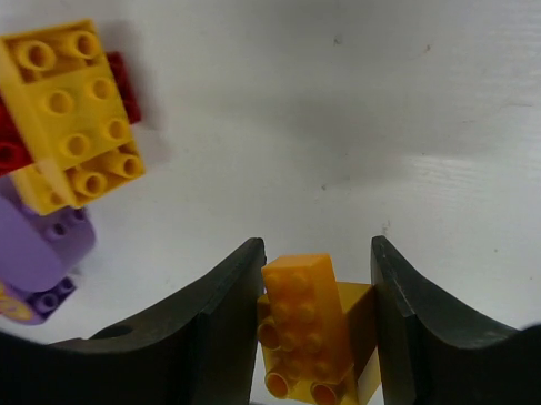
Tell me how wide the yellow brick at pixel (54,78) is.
Around 3.6 centimetres

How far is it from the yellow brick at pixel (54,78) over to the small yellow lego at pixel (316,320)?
Around 12.2 centimetres

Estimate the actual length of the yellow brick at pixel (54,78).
Around 6.1 centimetres

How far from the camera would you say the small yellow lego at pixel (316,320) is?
Around 11.5 centimetres

